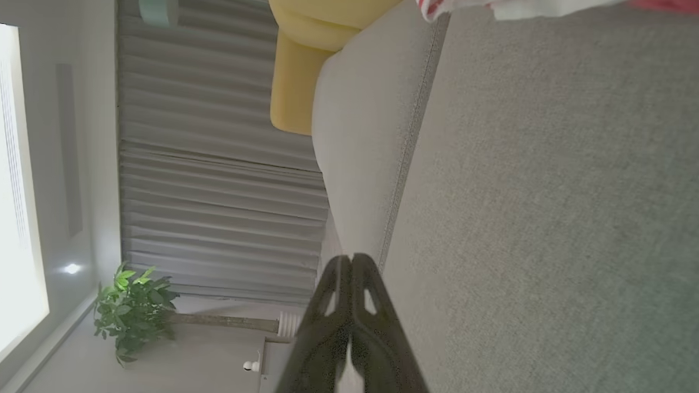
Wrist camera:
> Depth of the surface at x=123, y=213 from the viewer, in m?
3.600 m
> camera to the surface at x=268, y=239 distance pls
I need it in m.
3.854 m
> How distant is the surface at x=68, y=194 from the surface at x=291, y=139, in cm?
192.2 cm
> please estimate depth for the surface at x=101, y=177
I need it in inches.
133.2 in
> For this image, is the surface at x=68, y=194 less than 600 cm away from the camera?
yep
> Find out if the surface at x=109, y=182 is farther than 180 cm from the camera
yep
